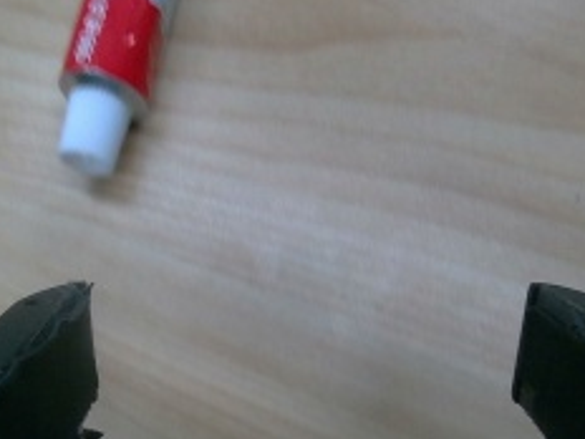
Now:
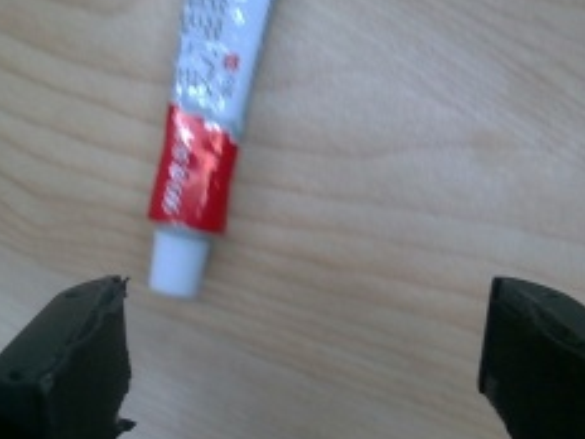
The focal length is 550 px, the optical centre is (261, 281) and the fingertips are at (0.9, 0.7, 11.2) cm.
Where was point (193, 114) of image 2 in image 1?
out of view
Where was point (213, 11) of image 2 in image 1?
out of view
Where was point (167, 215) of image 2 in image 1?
[79, 64]
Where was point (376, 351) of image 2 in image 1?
[327, 250]
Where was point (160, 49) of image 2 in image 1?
out of view
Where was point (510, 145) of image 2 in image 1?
[441, 34]
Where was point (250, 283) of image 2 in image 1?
[177, 178]
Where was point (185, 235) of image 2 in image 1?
[101, 88]
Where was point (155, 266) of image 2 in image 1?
[66, 129]
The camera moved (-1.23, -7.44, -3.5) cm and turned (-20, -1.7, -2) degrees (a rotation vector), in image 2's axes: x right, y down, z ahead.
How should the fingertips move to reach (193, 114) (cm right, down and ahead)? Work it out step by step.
In image 1: out of view, so can't triangulate
Estimated depth ≈ 13.4 cm
Right of the camera = (x - centre x) · depth / focal length = (193 - 261) · 13.4 / 550 = -1.7 cm
Down from the camera = (y - centre y) · depth / focal length = (114 - 281) · 13.4 / 550 = -4.1 cm
Offset = (right, down, depth) - fingertips = (-1.7, -4.1, 13.4) - (0.9, 0.7, 11.2) = (-2.6, -4.8, 2.2) cm
Between the fingers? no
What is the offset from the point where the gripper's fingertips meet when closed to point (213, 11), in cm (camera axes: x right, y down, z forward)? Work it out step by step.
In image 1: out of view, so can't triangulate
Estimated depth ≈ 13.2 cm
Right of the camera = (x - centre x) · depth / focal length = (213 - 261) · 13.2 / 550 = -1.2 cm
Down from the camera = (y - centre y) · depth / focal length = (11 - 281) · 13.2 / 550 = -6.5 cm
Offset = (right, down, depth) - fingertips = (-1.2, -6.5, 13.2) - (0.9, 0.7, 11.2) = (-2.1, -7.2, 2.0) cm
Between the fingers? no
